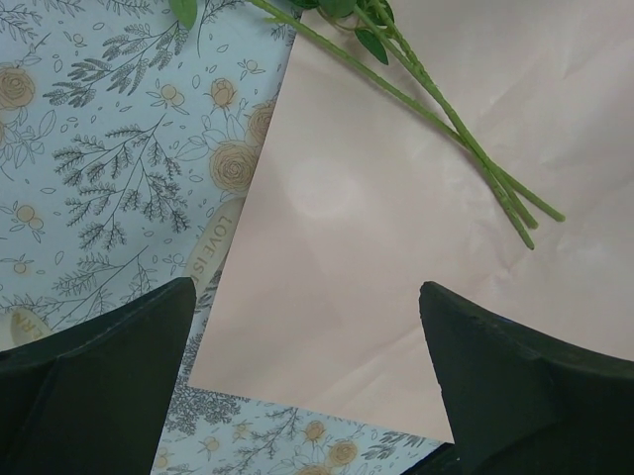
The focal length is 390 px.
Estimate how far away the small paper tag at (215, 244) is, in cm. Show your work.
True size ≈ 2.3 cm
Opposite edges: (201, 236), (227, 251)
Size in the image = √((227 − 201)² + (251 − 236)²) = 30 px
Depth = focal length × true size / size in the image = 390 × 2.3 / 30 = 29.9 cm
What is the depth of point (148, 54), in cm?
27.5
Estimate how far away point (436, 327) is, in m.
0.130
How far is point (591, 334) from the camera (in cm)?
38.6
